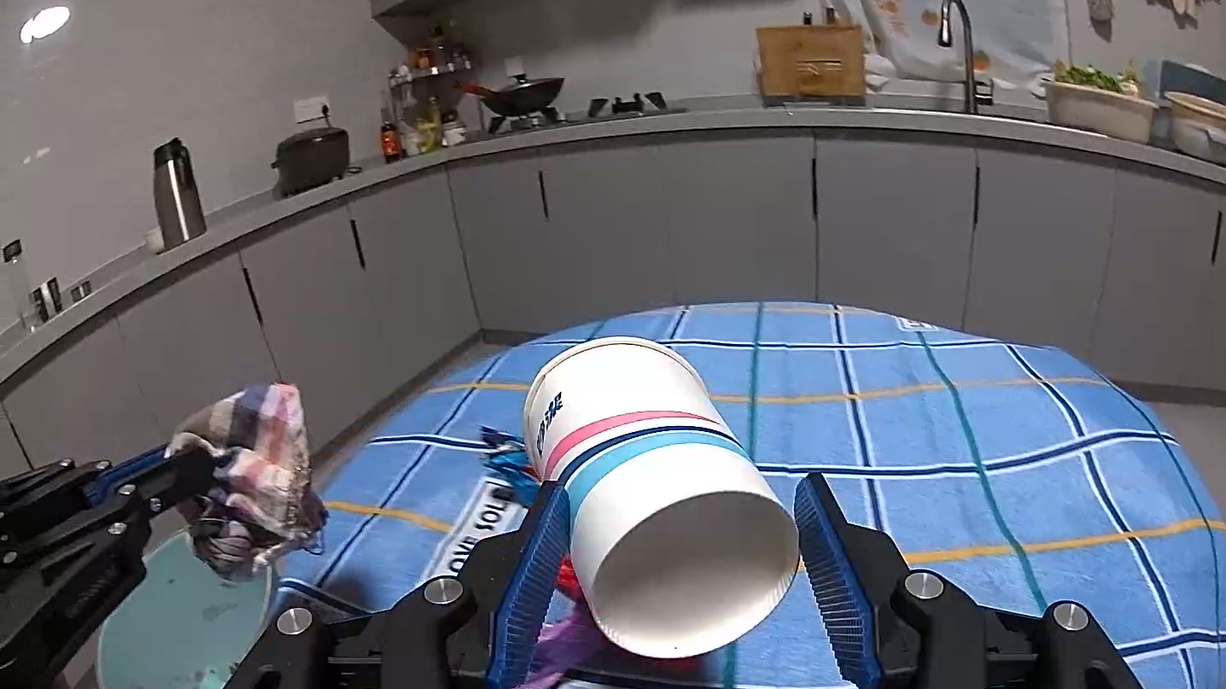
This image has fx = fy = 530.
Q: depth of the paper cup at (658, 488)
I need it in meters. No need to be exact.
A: approximately 0.11 m
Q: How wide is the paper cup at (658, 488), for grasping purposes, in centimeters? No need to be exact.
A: approximately 4 cm
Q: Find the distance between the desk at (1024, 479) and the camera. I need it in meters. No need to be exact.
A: approximately 0.28 m
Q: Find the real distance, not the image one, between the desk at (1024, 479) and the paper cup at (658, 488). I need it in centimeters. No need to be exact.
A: approximately 29 cm
